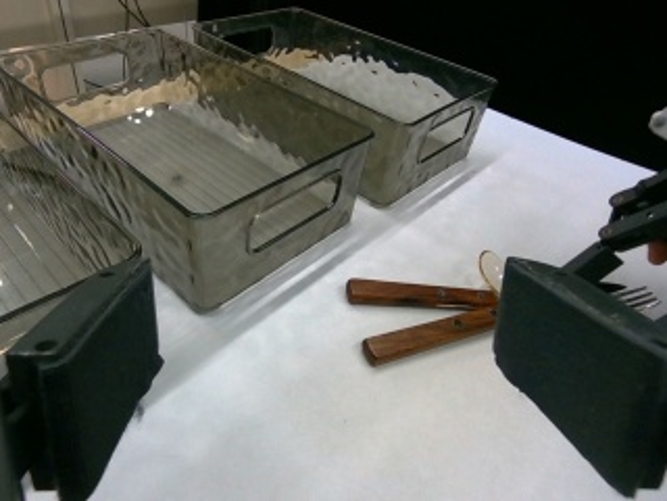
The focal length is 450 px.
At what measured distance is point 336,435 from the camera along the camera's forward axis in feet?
0.744

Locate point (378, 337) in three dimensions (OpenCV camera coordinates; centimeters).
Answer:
(2.5, 5.0, 26.5)

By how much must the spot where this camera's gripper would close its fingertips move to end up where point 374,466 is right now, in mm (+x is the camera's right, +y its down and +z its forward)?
(20, 96, 105)

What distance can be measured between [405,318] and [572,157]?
0.329 meters

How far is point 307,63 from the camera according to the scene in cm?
55.3

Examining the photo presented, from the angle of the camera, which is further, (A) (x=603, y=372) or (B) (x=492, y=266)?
(B) (x=492, y=266)

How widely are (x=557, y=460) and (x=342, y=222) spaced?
200mm

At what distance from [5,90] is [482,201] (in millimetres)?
400

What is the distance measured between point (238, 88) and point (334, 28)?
19.2 centimetres

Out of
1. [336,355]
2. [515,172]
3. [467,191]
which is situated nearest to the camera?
[336,355]

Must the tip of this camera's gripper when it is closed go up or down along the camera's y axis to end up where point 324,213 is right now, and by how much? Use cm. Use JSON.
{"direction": "up", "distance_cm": 3.3}

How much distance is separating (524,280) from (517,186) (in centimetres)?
38.0

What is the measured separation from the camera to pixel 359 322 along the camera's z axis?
0.932 ft

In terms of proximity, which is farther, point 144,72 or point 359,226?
point 144,72

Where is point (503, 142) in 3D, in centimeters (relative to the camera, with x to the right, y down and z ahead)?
(18.3, -11.6, 50.9)

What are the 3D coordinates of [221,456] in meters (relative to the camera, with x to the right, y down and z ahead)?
(-0.053, 0.097, 0.209)

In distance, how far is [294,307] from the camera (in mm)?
285

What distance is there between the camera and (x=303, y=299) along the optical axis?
0.956ft

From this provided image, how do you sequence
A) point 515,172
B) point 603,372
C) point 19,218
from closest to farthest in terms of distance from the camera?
point 603,372 → point 19,218 → point 515,172

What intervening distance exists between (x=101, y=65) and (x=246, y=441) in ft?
1.164

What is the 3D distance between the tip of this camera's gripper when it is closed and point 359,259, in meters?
0.216

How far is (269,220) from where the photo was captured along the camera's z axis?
343mm

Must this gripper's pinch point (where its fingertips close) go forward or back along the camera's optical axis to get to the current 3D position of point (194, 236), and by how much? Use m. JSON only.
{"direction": "forward", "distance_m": 0.112}

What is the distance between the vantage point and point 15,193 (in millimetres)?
317

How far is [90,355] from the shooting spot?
6.6cm

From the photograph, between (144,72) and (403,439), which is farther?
(144,72)

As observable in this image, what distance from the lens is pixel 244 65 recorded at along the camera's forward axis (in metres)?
0.404
